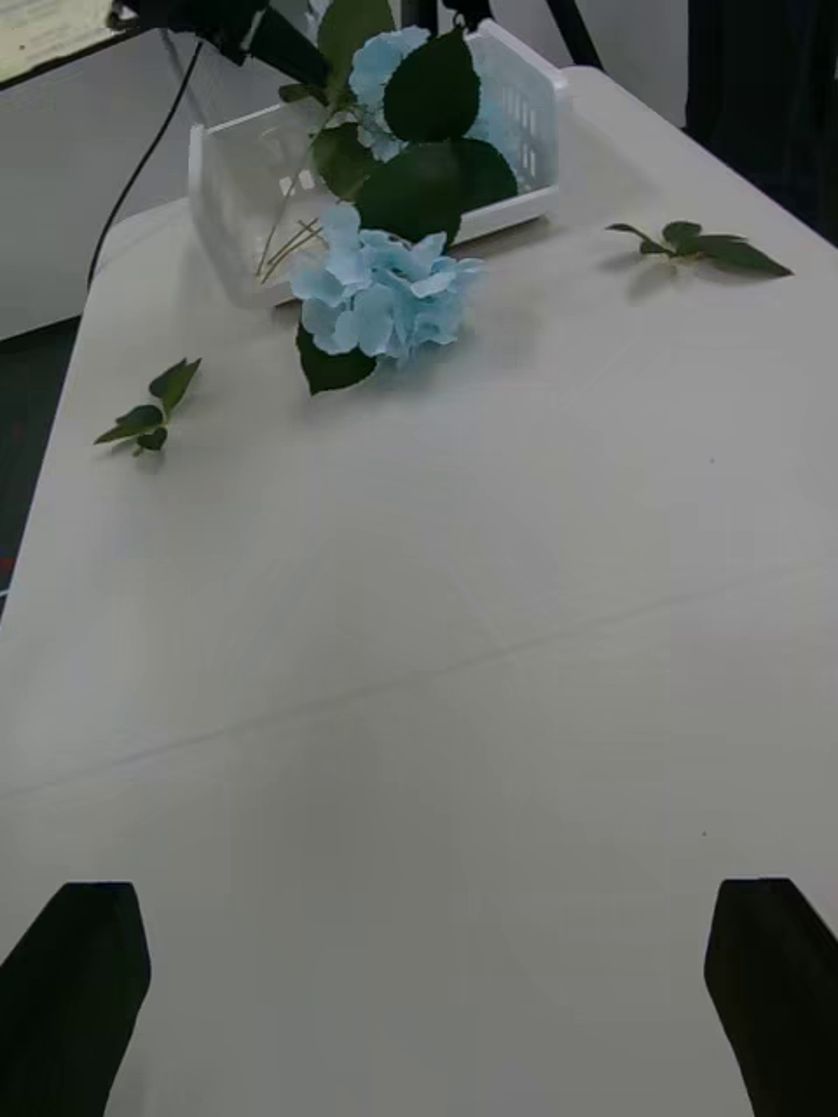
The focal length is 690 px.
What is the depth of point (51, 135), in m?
1.975
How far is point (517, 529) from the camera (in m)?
0.454
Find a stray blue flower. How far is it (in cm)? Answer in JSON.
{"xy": [374, 299], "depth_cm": 53.2}
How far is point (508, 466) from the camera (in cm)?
49.2
